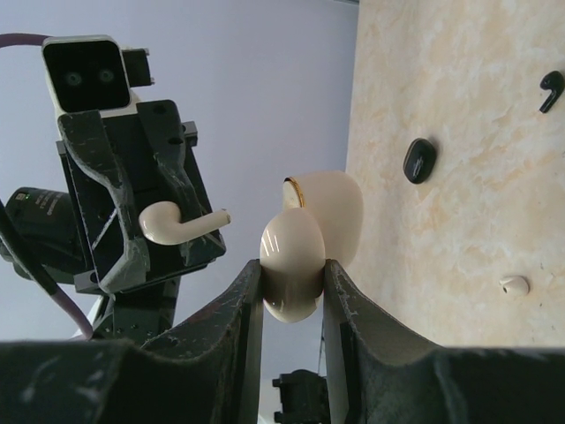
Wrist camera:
point (543, 147) camera range (mm): 291
depth to point (390, 169) (mm): 574
point (360, 95)/point (391, 287) closer to camera: point (391, 287)
